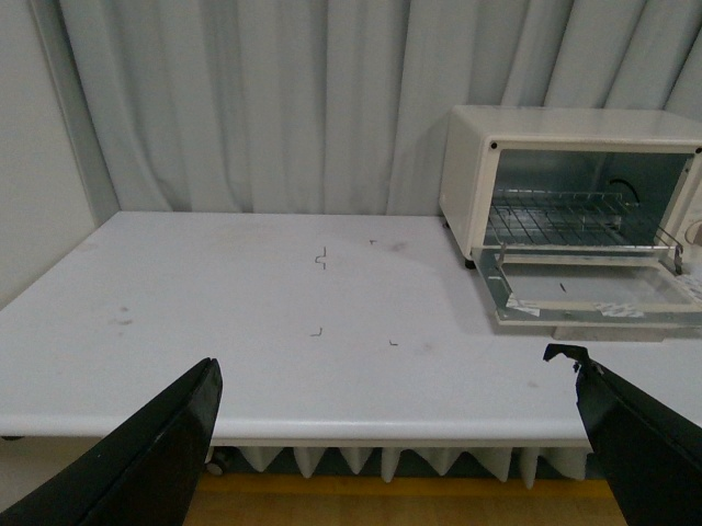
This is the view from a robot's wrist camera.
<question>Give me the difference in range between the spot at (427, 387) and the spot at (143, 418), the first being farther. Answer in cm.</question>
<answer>36 cm.</answer>
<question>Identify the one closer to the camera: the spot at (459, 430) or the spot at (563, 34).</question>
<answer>The spot at (459, 430).</answer>
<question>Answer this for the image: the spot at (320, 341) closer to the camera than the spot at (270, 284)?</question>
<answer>Yes.</answer>
